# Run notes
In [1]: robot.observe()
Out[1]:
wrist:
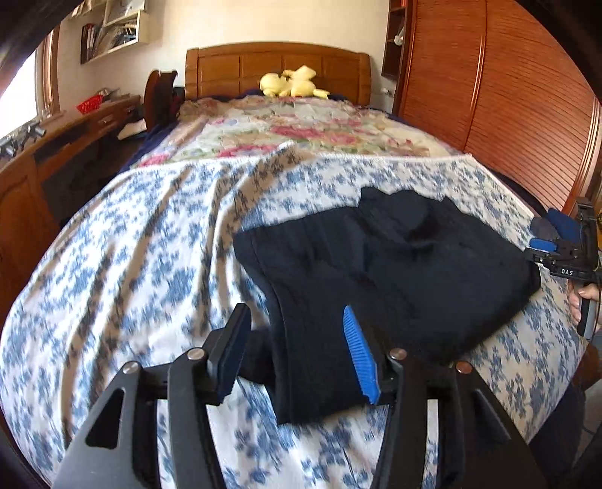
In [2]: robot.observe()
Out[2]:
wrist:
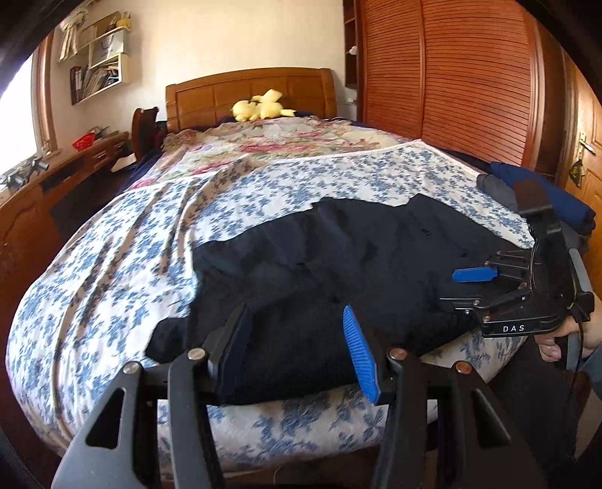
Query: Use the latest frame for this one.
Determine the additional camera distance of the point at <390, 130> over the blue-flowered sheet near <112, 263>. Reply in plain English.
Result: The additional distance from the camera to the point at <390, 130>, beyond the blue-flowered sheet near <112, 263>, is 1004 millimetres.
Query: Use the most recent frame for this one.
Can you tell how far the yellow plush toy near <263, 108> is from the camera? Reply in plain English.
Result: The estimated depth of the yellow plush toy near <263, 108> from the camera is 1517 millimetres.
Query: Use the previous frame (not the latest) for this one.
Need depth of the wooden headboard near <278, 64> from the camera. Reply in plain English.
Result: The distance between the camera and the wooden headboard near <278, 64> comes out to 1306 millimetres.
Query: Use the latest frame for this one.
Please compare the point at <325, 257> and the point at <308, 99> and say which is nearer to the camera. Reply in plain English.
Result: Looking at the point at <325, 257> and the point at <308, 99>, the camera sits closer to the point at <325, 257>.
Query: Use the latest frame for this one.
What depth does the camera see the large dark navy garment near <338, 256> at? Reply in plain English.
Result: Measured from the camera, the large dark navy garment near <338, 256> is 306 millimetres away.
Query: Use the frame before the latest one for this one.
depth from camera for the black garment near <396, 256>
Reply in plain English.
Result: The distance from the camera to the black garment near <396, 256> is 314 millimetres.
